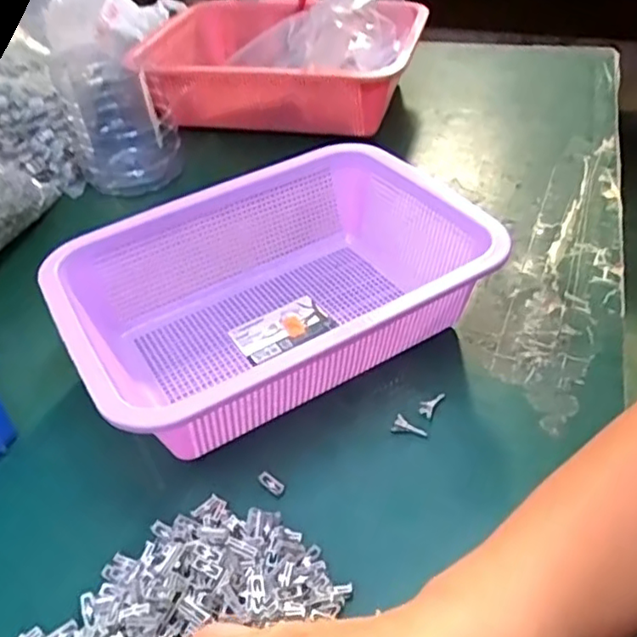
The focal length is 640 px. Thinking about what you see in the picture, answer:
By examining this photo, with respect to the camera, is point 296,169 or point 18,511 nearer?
point 18,511

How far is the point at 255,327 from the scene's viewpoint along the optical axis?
0.454 m

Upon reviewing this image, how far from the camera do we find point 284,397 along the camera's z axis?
386 millimetres

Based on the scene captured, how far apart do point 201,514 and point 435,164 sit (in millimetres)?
399

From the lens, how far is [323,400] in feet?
1.304

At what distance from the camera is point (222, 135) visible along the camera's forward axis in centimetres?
66.6

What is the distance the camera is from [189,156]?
2.133 ft

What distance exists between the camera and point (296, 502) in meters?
0.349

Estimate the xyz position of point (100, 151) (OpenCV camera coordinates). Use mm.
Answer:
(-201, -154, 588)

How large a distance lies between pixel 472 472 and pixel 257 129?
438 millimetres

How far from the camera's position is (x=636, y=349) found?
1420 mm

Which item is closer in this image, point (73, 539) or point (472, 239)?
point (73, 539)

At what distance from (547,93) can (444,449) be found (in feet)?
1.540

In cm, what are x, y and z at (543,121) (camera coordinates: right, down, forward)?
(22.8, -20.0, 64.8)

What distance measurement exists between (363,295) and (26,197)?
0.309m

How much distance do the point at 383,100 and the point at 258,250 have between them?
211 mm

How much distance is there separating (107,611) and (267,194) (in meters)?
0.307

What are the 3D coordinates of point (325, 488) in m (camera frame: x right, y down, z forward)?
(0.004, 0.095, 0.355)

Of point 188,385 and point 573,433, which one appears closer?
point 573,433

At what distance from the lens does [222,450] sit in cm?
37.5

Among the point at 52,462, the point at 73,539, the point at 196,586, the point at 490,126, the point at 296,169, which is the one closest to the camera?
the point at 196,586

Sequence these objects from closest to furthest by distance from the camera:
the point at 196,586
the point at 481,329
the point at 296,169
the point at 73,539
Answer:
the point at 196,586 < the point at 73,539 < the point at 481,329 < the point at 296,169

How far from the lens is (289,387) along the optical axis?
1.257ft
